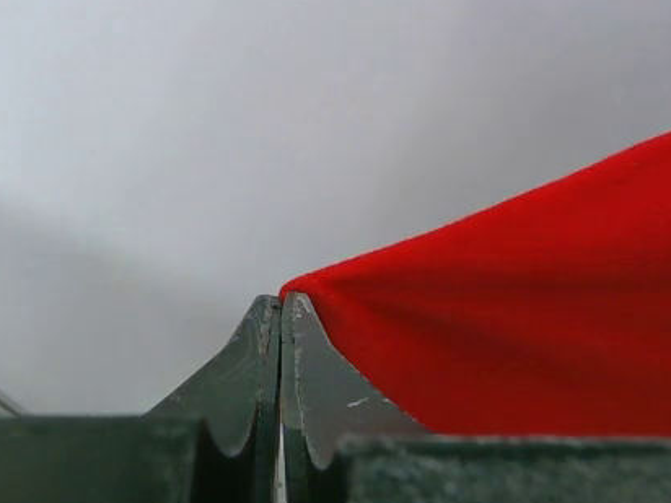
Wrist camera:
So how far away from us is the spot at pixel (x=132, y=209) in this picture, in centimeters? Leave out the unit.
60.5
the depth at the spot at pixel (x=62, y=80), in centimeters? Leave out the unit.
51.6
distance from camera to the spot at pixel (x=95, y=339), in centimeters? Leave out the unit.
67.0
